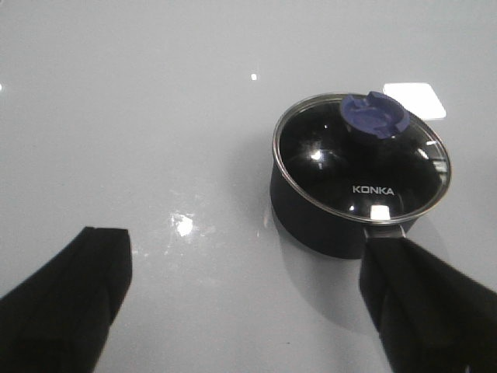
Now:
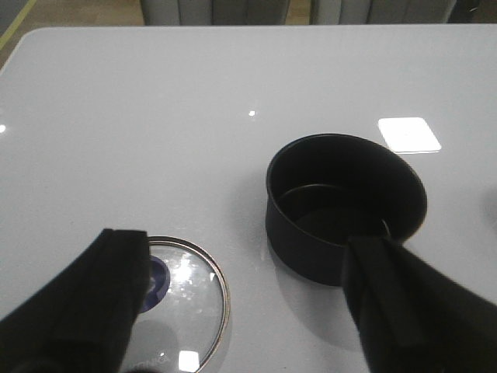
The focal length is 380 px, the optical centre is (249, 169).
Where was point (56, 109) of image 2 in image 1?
[46, 61]
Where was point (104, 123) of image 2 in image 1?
[98, 78]
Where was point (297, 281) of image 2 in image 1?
[301, 253]
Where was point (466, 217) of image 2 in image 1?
[488, 187]
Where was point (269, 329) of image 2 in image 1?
[270, 303]
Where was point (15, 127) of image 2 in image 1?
[3, 80]
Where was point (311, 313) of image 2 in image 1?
[315, 287]
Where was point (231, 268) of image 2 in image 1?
[231, 237]
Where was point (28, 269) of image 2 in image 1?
[15, 233]
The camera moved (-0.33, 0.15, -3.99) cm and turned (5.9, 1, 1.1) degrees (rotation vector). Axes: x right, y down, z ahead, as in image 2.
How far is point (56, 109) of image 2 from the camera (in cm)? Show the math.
Same point in image 1: (46, 61)
Lens distortion: small
Without the rotation = (46, 61) rotated by (-5.9, -1, -1.1) degrees = (41, 105)
Disparity in x = 41 - 56 = -15 px
Pixels from centre = 41 - 249 = -208 px
Depth = (focal length · move right - pixels from centre · move ahead) / disparity = (380 · (-0.33) - (-208) · (-3.99)) / (-15) = (-125.4 - 829.92) / (-15) = -955.32 / (-15) = 63.7 cm
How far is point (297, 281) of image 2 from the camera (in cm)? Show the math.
Same point in image 1: (301, 253)
Lens distortion: small
Without the rotation = (301, 253) rotated by (-5.9, -1, -1.1) degrees = (298, 294)
Disparity in y = 294 - 281 = 13 px
Pixels from centre = 294 - 169 = 125 px
Depth = (focal length · move down - pixels from centre · move ahead) / disparity = (380 · 0.15 - 125 · (-3.99)) / 13 = (57 - (-498.75)) / 13 = 555.75 / 13 = 42.8 cm
